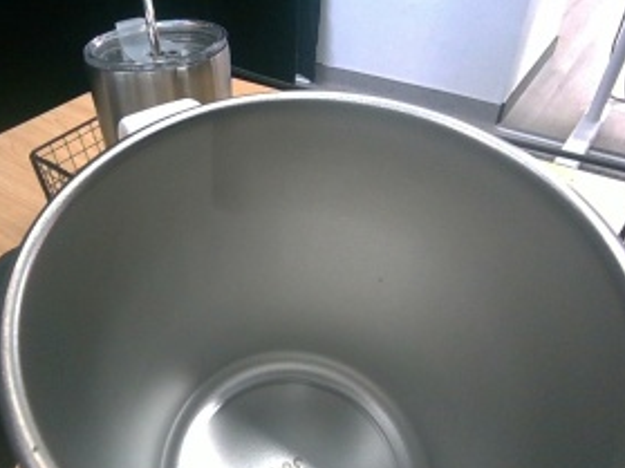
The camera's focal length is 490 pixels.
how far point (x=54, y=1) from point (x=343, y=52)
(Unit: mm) About 1329 mm apart.
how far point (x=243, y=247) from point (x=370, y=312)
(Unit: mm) About 31 mm apart.
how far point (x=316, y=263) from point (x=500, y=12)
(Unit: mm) About 1937 mm apart.
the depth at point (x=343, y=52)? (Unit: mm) Point (x=343, y=52) sits about 2112 mm away.
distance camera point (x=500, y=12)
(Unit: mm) That's 1760 mm.
